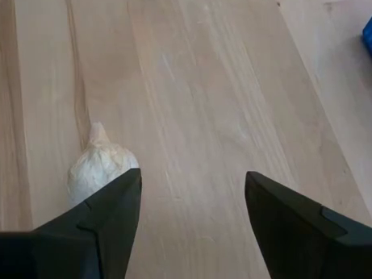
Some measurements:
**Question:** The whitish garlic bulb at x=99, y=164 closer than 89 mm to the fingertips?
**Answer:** yes

